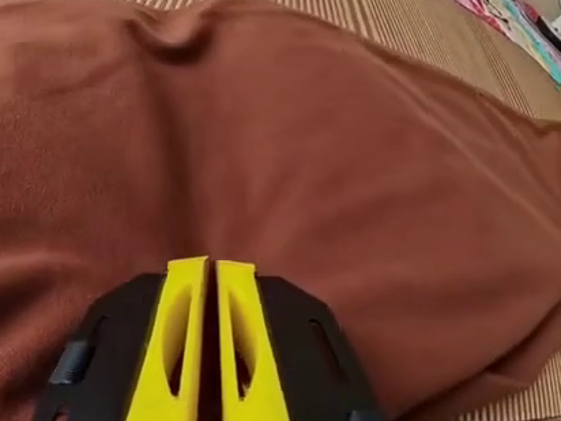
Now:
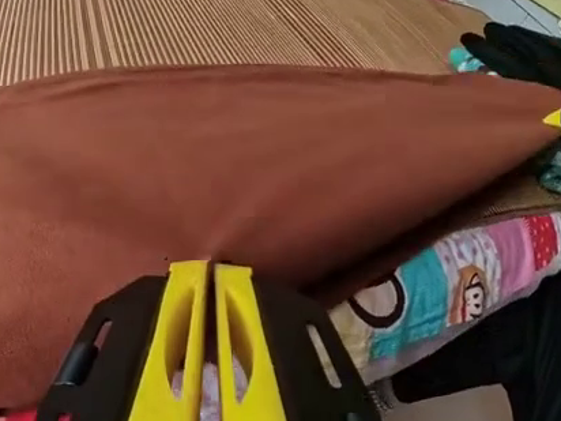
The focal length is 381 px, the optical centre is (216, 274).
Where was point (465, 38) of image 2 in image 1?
out of view
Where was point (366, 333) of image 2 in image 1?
out of view
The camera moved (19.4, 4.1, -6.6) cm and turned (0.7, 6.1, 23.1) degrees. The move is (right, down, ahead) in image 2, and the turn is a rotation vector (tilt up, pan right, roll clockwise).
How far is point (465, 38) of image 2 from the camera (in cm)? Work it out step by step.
Same point in image 1: out of view, so can't triangulate
Estimated depth ≈ 67.2 cm
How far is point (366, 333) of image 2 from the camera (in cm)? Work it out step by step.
Same point in image 1: out of view, so can't triangulate
Estimated depth ≈ 32.8 cm
